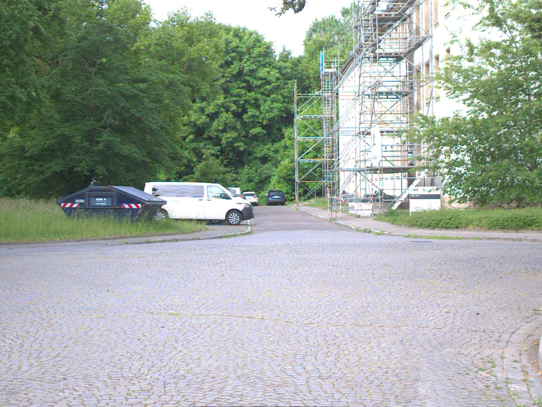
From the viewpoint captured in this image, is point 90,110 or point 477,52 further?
point 90,110

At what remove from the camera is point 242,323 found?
42.6 feet

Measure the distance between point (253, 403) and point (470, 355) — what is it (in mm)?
3081

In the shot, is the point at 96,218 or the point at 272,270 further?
the point at 96,218

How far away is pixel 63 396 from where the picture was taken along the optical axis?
28.9ft

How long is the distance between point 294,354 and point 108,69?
61790mm

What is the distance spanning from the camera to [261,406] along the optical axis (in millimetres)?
8224

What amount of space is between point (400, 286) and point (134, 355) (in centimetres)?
775

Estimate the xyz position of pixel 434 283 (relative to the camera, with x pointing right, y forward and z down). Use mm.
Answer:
(2583, 18337, 1243)

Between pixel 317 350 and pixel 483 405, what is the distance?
2.69m

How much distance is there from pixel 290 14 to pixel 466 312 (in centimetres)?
608

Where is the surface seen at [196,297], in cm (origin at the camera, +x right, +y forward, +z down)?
(-102, 1587, 128)

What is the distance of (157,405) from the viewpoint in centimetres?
820

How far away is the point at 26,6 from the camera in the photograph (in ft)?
176

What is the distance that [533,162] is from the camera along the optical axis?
43.5m

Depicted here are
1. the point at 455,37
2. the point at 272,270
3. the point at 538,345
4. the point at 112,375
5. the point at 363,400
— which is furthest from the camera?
the point at 455,37

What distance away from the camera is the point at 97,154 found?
2664 inches

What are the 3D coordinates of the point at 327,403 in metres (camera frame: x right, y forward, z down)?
(0.40, 8.35, 1.42)

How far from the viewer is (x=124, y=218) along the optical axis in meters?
39.5

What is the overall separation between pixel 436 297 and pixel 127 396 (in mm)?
8121

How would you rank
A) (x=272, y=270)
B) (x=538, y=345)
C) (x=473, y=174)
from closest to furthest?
1. (x=538, y=345)
2. (x=272, y=270)
3. (x=473, y=174)

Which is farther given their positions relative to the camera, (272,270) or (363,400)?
(272,270)

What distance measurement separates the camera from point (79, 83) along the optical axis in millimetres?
67624
